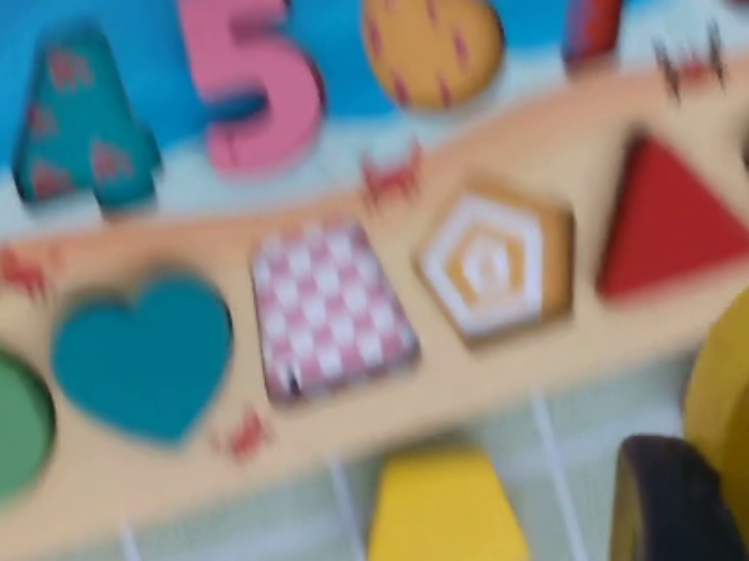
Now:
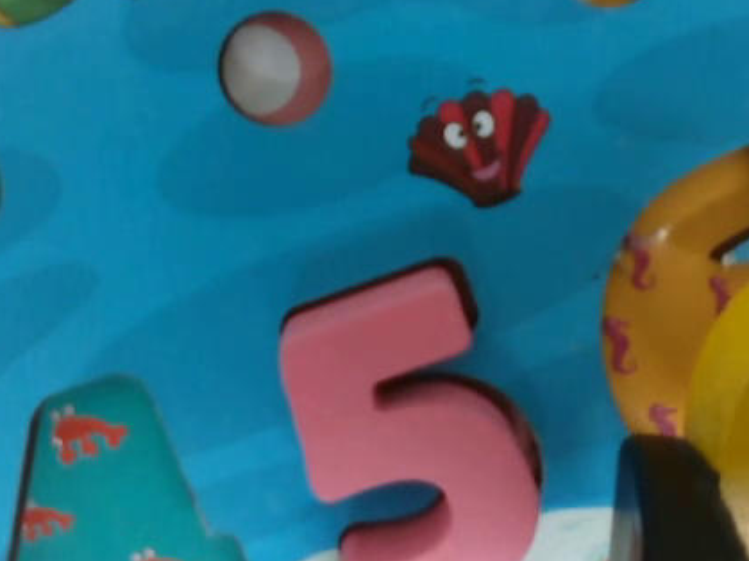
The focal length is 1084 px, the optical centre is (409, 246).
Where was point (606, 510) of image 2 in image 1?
[365, 124]
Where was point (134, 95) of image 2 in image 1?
out of view
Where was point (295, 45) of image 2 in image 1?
out of view
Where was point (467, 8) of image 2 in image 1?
out of view
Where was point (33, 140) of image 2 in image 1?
out of view
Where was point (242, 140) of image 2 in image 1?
out of view
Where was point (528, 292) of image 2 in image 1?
out of view
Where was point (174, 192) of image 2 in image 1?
out of view
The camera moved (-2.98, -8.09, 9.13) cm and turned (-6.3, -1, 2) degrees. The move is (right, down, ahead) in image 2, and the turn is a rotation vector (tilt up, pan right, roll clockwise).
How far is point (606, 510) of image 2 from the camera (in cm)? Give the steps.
In image 1: (365, 124)
Lens distortion: small
Corrected for the turn = (365, 124) rotated by (6.3, 1, -2) degrees = (377, 3)
Parallax in y = 3 - 510 = -507 px
Pixels from centre = 3 - 246 = -243 px
Depth = (focal length * move down - pixels from centre * move ahead) / parallax = (1084 * (-8.09) - (-243) * 9.13) / (-507) = (-8769.56 - (-2218.59)) / (-507) = -6550.97 / (-507) = 12.9 cm
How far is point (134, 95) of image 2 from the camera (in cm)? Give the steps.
In image 1: out of view, so can't triangulate
Estimated depth: about 11.8 cm
